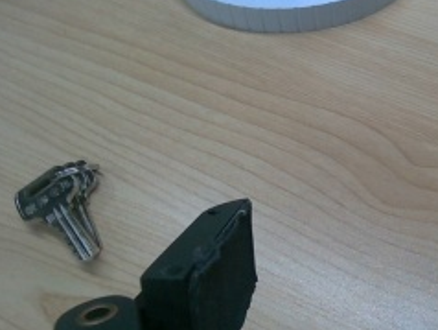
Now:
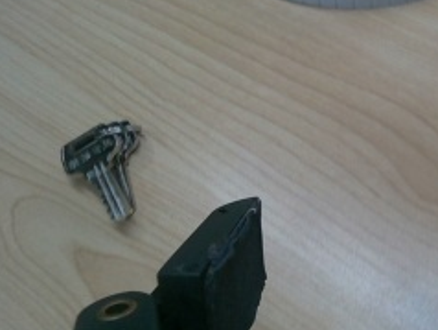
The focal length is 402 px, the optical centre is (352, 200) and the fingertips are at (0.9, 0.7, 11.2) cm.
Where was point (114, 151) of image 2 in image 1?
[73, 192]
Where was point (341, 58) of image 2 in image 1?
[291, 79]
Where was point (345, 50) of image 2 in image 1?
[294, 72]
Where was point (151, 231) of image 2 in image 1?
[121, 267]
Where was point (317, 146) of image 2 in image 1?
[278, 165]
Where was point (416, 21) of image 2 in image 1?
[359, 39]
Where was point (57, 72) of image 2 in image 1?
[0, 118]
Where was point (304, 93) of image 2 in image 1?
[260, 116]
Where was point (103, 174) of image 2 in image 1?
[65, 216]
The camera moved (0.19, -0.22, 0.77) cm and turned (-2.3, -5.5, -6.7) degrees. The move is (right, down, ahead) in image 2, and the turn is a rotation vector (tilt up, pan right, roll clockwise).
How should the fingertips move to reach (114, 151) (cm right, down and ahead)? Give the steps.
Same point in image 1: (73, 192)
Lens distortion: small
Without the rotation = (73, 192) rotated by (2.3, 5.5, 6.7) degrees = (129, 148)
Disparity in x = 129 - 114 = 15 px
Pixels from centre = 129 - 352 = -223 px
Depth = (focal length * move right - pixels from centre * move ahead) / disparity = (402 * 0.19 - (-223) * 0.77) / 15 = (76.38 - (-171.71)) / 15 = 248.09 / 15 = 16.5 cm
Right of the camera = (x - centre x) * depth / focal length = (114 - 352) * 16.5 / 402 = -9.8 cm
Down from the camera = (y - centre y) * depth / focal length = (151 - 200) * 16.5 / 402 = -2.0 cm
From the fingertips = (right, down, depth) - fingertips = (-9.8, -2.0, 16.5) - (0.9, 0.7, 11.2) = (-10.7, -2.7, 5.3) cm
Would closing now pinch that exact spot? no
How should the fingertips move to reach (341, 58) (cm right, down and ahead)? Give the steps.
Same point in image 1: (291, 79)
Lens distortion: small
Without the rotation = (291, 79) rotated by (2.3, 5.5, 6.7) degrees = (345, 58)
Disparity in x = 345 - 341 = 4 px, too small to triangulate
Estimated depth ≈ 20.7 cm
Right of the camera = (x - centre x) * depth / focal length = (341 - 352) * 20.7 / 402 = -0.6 cm
Down from the camera = (y - centre y) * depth / focal length = (58 - 200) * 20.7 / 402 = -7.3 cm
From the fingertips = (right, down, depth) - fingertips = (-0.6, -7.3, 20.7) - (0.9, 0.7, 11.2) = (-1.5, -8.0, 9.5) cm
Would closing now pinch that exact spot? no
